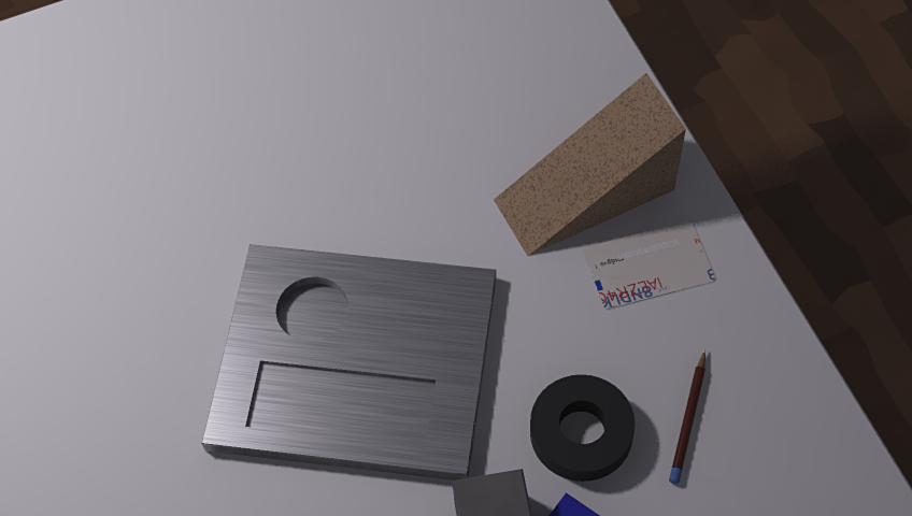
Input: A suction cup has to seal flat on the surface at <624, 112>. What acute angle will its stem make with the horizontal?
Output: 57 degrees.
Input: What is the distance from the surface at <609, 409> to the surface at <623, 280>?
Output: 0.113 m.
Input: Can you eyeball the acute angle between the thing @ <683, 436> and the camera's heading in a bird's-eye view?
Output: 20 degrees.
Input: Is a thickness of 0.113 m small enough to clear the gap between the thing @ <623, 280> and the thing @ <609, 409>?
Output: Nope.
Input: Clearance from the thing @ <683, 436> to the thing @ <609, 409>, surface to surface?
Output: 0.030 m.
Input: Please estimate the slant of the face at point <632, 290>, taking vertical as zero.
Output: 90 degrees.
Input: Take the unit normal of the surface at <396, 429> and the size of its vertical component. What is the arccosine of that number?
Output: 0 degrees.
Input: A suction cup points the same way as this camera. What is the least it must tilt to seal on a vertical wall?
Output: 60 degrees.
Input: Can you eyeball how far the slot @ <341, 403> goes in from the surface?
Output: 0.004 m.
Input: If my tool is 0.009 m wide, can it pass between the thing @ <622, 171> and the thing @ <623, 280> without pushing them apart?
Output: Yep.
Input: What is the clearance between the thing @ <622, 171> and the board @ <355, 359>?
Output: 0.030 m.
